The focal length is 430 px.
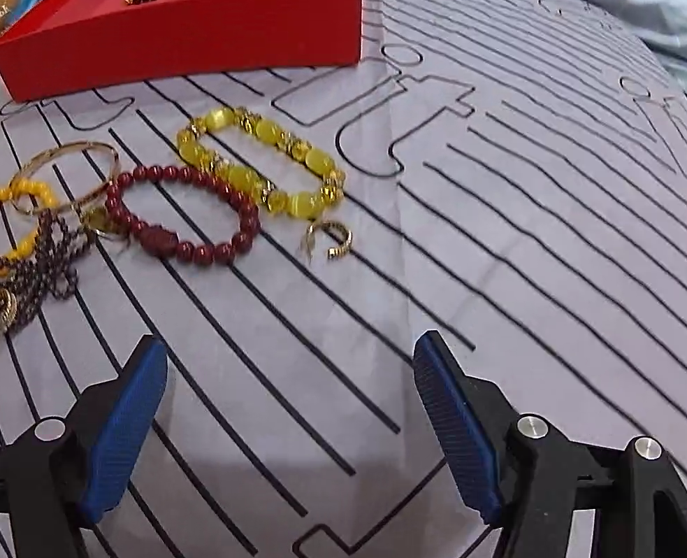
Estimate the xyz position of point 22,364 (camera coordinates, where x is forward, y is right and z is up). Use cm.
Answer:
(12.9, -11.9, -3.6)

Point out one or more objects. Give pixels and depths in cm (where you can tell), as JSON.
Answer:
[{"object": "dark red bead bracelet", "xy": [184, 211]}, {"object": "small gold charm", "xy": [327, 242], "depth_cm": 16.3}, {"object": "red tray", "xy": [191, 43], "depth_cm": 20.4}, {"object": "gold bangle", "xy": [65, 176]}, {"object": "yellow stone bracelet", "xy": [261, 169]}, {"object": "purple bead strand", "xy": [37, 274]}]

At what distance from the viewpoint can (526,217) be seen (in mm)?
170

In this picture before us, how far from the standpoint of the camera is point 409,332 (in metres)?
0.144

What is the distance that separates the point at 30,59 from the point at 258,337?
0.757 ft

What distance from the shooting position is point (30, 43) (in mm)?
182

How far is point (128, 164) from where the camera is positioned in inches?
7.27

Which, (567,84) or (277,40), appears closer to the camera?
(277,40)

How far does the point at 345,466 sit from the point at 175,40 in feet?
0.734

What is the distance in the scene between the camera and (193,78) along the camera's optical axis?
0.728 feet

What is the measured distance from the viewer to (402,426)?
0.127 metres

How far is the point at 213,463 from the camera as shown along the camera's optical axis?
118mm

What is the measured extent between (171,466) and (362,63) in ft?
0.737

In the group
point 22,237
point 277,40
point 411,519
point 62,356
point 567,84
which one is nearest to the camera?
point 411,519

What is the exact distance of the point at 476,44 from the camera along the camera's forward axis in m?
0.252

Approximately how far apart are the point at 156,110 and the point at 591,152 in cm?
23.5

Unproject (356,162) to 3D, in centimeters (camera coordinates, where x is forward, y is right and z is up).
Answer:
(18.5, 0.6, 5.1)

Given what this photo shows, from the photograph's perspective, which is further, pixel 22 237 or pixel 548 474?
pixel 22 237
